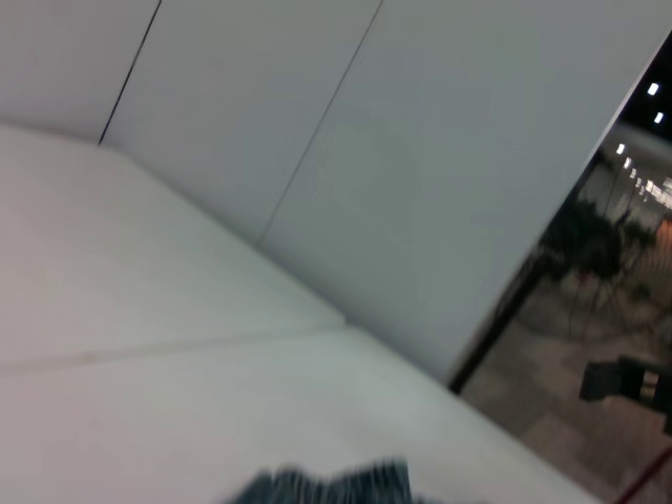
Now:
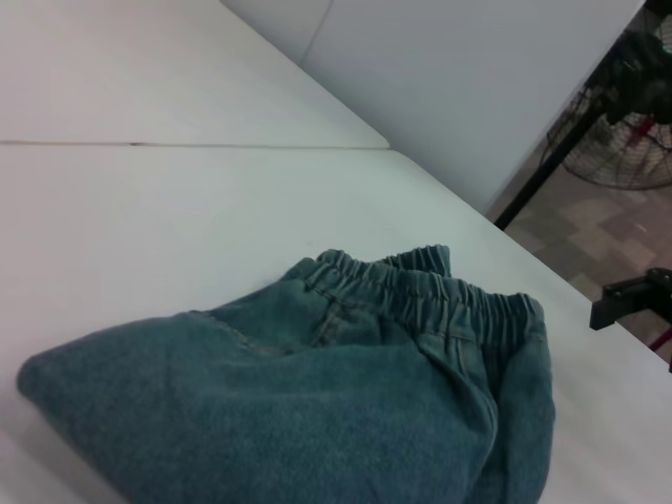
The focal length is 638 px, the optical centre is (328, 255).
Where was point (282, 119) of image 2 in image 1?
[239, 306]
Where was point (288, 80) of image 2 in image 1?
[244, 261]
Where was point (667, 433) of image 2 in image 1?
out of view
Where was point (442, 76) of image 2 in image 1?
[392, 251]
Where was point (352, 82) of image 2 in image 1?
[307, 258]
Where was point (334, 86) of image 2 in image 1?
[290, 262]
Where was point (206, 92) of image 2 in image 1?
[162, 288]
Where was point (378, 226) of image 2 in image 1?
[339, 417]
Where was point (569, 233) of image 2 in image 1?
[532, 372]
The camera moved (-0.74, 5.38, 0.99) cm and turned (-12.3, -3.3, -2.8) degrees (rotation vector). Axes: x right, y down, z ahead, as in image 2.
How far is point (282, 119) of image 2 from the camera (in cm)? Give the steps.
Same point in image 1: (239, 306)
Lens distortion: small
With the camera's turn undone = (239, 306) rotated by (12.3, 3.3, 2.8) degrees = (277, 165)
Parallax in y = 165 − 119 = 46 px
Pixels from centre = 165 − 255 = -90 px
Depth = (focal length × move down − pixels from centre × move ahead) ÷ parallax = (638 × 5.38 − (-90) × 0.99) ÷ 46 = (3432.44 − (-89.1)) ÷ 46 = 3521.54 ÷ 46 = 76.6 cm
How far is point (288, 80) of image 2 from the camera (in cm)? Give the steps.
Same point in image 1: (244, 261)
Lens distortion: small
With the camera's turn undone = (244, 261) rotated by (12.3, 3.3, 2.8) degrees = (283, 119)
Parallax in y = 119 − 80 = 39 px
Pixels from centre = 119 − 255 = -136 px
Depth = (focal length × move down − pixels from centre × move ahead) ÷ parallax = (638 × 5.38 − (-136) × 0.99) ÷ 39 = (3432.44 − (-134.64)) ÷ 39 = 3567.08 ÷ 39 = 91.5 cm
